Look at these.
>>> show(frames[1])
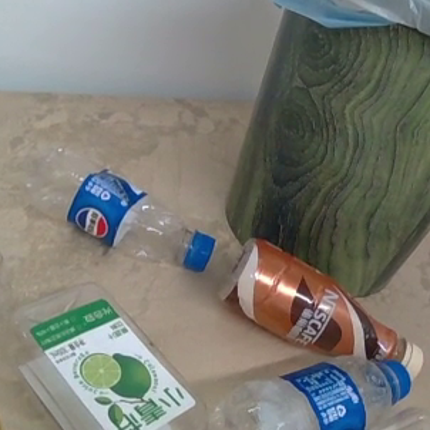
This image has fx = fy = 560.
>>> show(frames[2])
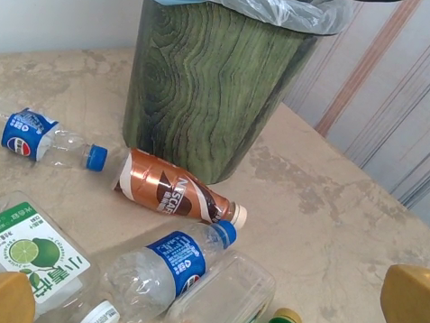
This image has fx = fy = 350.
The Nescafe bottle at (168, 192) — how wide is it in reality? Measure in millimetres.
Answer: 51
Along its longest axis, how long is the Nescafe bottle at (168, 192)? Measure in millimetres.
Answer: 160
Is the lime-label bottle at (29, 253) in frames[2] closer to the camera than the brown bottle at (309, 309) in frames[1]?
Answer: yes
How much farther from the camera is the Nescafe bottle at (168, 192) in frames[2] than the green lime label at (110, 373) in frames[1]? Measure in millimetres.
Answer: 81
